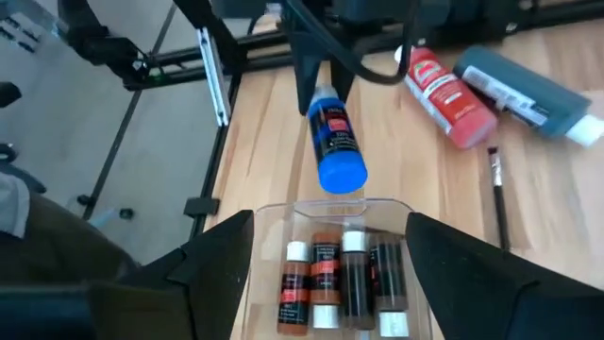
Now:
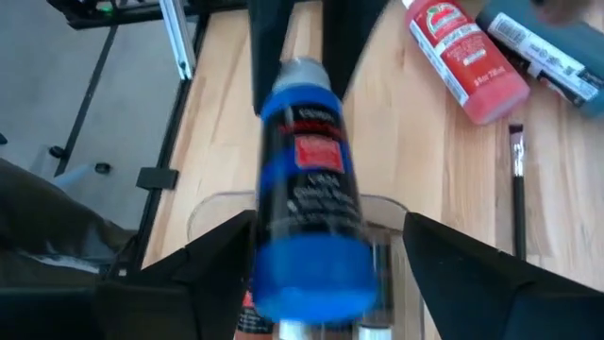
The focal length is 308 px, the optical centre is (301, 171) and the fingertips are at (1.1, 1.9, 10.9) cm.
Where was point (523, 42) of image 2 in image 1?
[488, 86]
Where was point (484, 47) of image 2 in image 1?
[460, 90]
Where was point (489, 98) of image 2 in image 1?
[467, 127]
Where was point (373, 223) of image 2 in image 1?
[378, 229]
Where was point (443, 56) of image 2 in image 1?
[429, 98]
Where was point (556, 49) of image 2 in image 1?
[512, 90]
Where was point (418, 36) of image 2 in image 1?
[410, 85]
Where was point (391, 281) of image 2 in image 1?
[403, 274]
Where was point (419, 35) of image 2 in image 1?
[410, 84]
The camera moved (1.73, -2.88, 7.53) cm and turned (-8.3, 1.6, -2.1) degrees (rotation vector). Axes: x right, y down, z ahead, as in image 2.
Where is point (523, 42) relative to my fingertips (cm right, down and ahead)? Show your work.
Match in image 1: (488, 86)
Lens distortion: small
With the camera's turn undone = (488, 86) rotated by (8.3, -1.6, 2.1) degrees = (489, 45)
Shift in x = 489 - 523 = -34 px
Pixels from centre = 489 - 301 = 188 px
Depth = (focal length * move right - pixels from centre * move ahead) / shift = (308 * 1.73 - 188 * 7.53) / (-34) = (532.84 - 1415.64) / (-34) = -882.8 / (-34) = 26.0 cm
Right of the camera ~ 18.9 cm
Down from the camera ~ -11.0 cm
From the fingertips = (right, down, depth) - fingertips = (18.9, -11.0, 26.0) - (1.1, 1.9, 10.9) = (17.8, -12.9, 15.1) cm
If I closed now, would that point be between the fingertips? no
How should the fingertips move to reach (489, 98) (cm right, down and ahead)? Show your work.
Match in image 1: (467, 127)
Lens distortion: small
With the camera's turn undone = (467, 127) rotated by (8.3, -1.6, 2.1) degrees = (463, 87)
Shift in x = 463 - 489 = -26 px
Pixels from centre = 463 - 301 = 162 px
Depth = (focal length * move right - pixels from centre * move ahead) / shift = (308 * 1.73 - 162 * 7.53) / (-26) = (532.84 - 1219.86) / (-26) = -687.02 / (-26) = 26.4 cm
Right of the camera = (x - centre x) * depth / focal length = (489 - 301) * 26.4 / 308 = 16.1 cm
Down from the camera = (y - centre y) * depth / focal length = (98 - 171) * 26.4 / 308 = -6.3 cm
From the fingertips = (right, down, depth) - fingertips = (16.1, -6.3, 26.4) - (1.1, 1.9, 10.9) = (15.0, -8.2, 15.5) cm
If I closed now, would that point be between the fingertips? no
